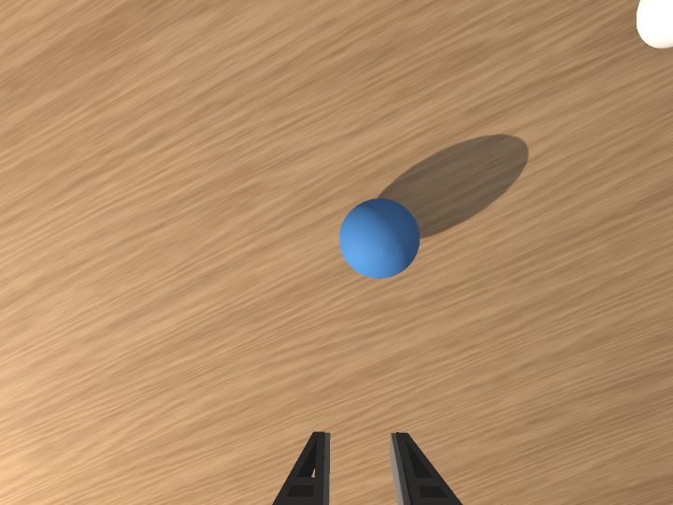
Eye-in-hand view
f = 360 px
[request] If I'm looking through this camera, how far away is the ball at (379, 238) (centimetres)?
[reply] 17.2
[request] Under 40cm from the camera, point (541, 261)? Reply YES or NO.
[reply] YES
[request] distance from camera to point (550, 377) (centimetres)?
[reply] 25.0
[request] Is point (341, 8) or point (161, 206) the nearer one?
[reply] point (341, 8)
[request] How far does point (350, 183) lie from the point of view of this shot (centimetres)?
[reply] 20.6
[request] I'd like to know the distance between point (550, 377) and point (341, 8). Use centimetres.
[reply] 26.3
